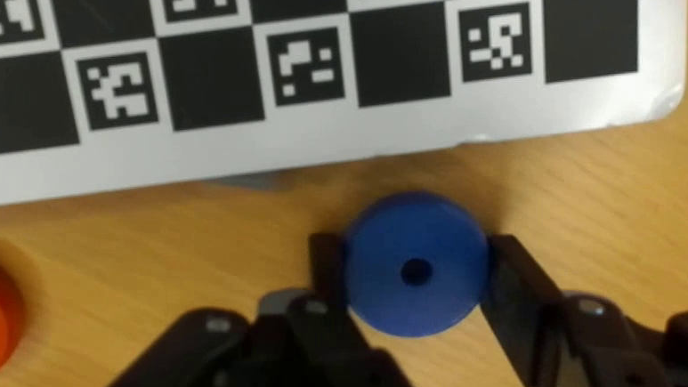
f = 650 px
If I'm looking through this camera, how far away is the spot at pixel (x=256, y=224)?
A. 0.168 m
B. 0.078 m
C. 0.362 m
A
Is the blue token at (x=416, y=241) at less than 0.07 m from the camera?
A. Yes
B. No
B
